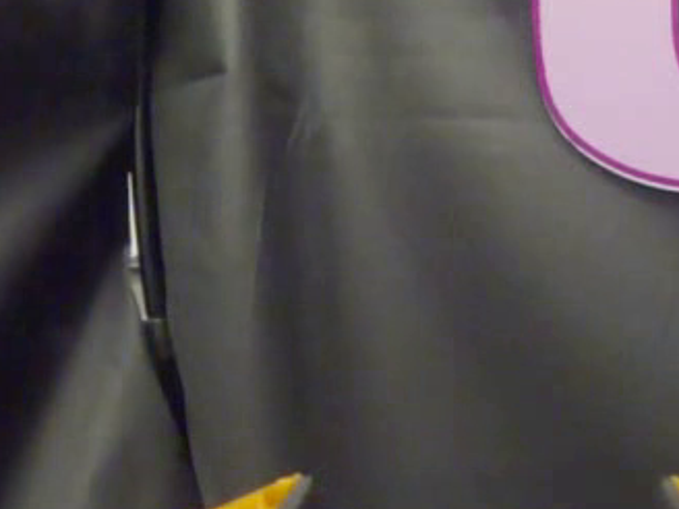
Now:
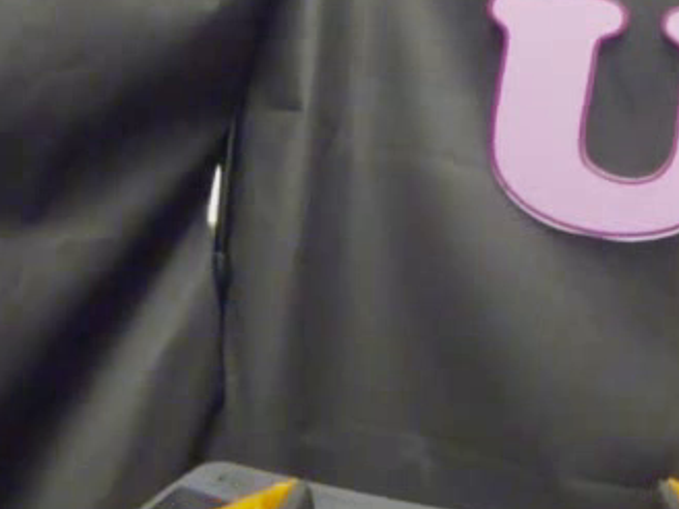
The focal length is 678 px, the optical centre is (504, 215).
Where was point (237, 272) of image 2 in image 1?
[176, 339]
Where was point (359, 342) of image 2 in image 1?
[397, 416]
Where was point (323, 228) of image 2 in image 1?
[303, 252]
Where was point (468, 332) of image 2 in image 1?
[562, 377]
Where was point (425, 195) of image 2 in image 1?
[452, 175]
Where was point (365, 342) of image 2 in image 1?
[406, 415]
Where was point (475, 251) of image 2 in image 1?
[548, 251]
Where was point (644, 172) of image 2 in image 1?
out of view
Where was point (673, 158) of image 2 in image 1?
out of view
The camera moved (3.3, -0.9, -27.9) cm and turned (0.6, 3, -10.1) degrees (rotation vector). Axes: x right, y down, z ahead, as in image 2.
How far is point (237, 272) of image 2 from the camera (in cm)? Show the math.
In image 1: (176, 339)
Lens distortion: too large to triangulate
Depth by eye ≈ 67.0 cm
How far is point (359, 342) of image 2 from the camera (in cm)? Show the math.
In image 1: (397, 416)
Lens distortion: too large to triangulate
Depth by eye ≈ 74.7 cm
